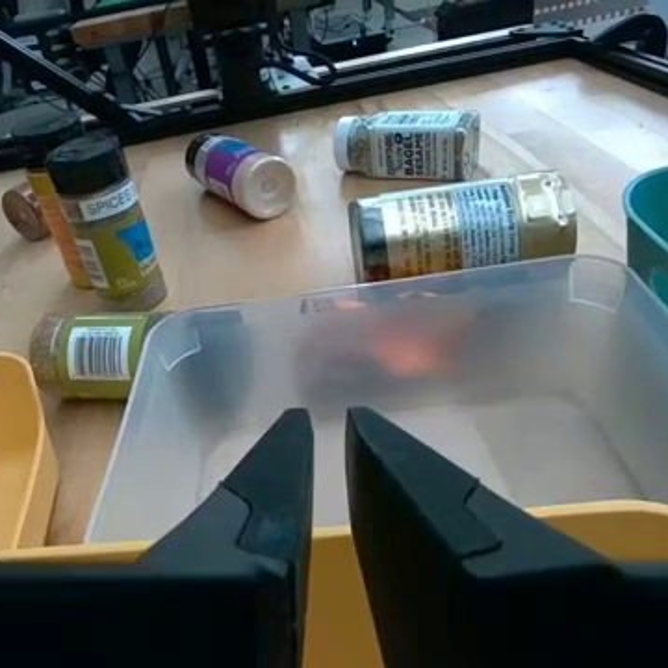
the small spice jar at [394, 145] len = 126 mm.
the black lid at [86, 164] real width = 45 mm.
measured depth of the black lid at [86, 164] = 358 mm.
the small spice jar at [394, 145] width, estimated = 54 mm.
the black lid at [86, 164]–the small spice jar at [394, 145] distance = 273 mm.
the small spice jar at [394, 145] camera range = 513 mm.
